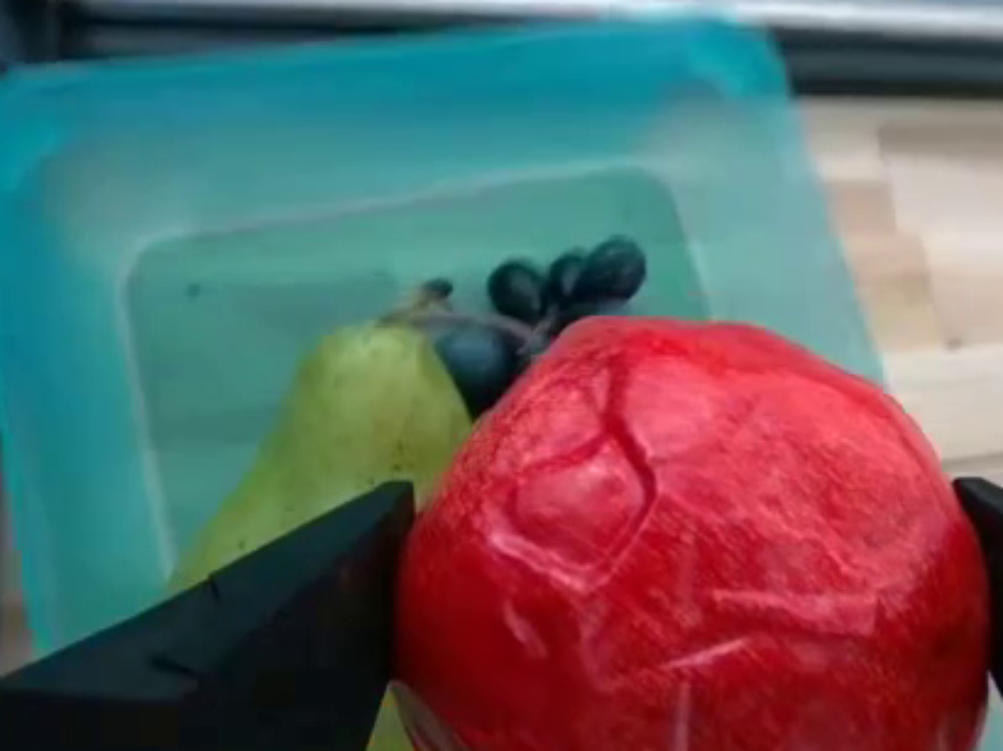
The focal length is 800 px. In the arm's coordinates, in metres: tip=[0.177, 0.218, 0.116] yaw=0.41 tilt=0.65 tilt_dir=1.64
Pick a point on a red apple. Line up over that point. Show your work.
Red apple: pixel (695, 571)
Where the gripper would land: (689, 510)
Offset right in the image ≈ -0.009 m
Offset up in the image ≈ -0.009 m
Image right, in the arm's axes = (cos(yaw), sin(yaw)) = (cos(0.41), sin(0.41)) = (0.917, 0.399)
Image up, in the arm's axes = (-sin(yaw), cos(yaw)) = (-0.399, 0.917)
Move = offset right × image right + offset up × image up = -0.009 × (0.917, 0.399) + (-0.009) × (-0.399, 0.917) = (-0.005, -0.012) m
New position = tip + move = (0.177, 0.218) + (-0.005, -0.012) = (0.172, 0.206) m
Length of the move = √((-0.005)² + (-0.012)²) = 0.013 m
Lined up before the move (within 0.02 m)? 0.013 < 0.02, so yes
